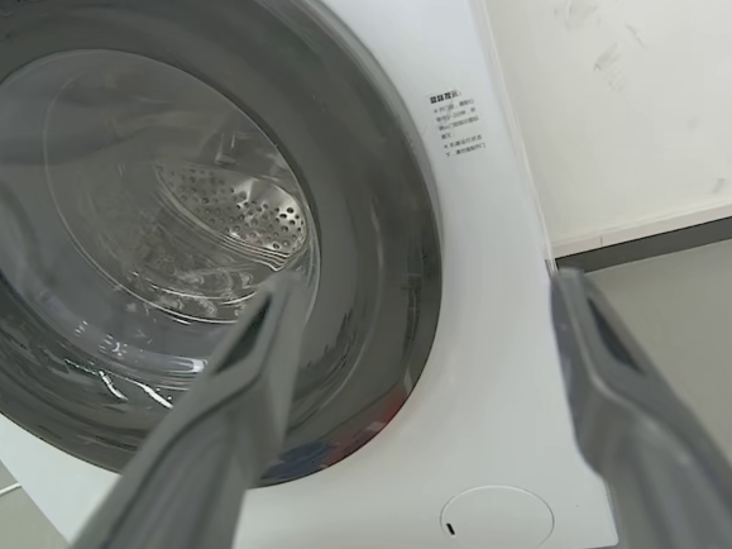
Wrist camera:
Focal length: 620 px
Of the surface at column 694, row 316 and the surface at column 654, row 228, nearest the camera position is the surface at column 694, row 316.
In camera coordinates, the surface at column 91, row 425 has a depth of 607 mm.
Along the camera's viewing axis, the surface at column 75, row 444 is 621 mm out.
In this image, the depth of the surface at column 701, row 208 is roughly 1036 mm.
The picture puts the surface at column 387, row 3 at a depth of 407 mm.
Going straight from the surface at column 701, row 208 to the surface at column 654, row 228 covers 84 mm.
The surface at column 730, row 512 appears at a camera distance of 65 mm.
